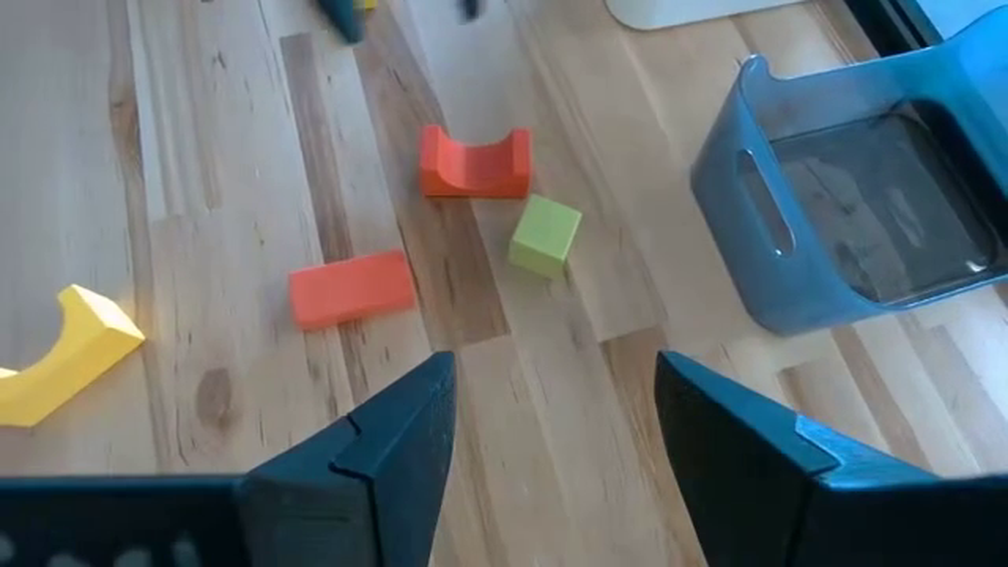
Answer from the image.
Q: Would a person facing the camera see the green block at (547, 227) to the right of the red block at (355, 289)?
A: No
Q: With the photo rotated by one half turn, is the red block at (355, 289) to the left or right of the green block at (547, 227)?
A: Right
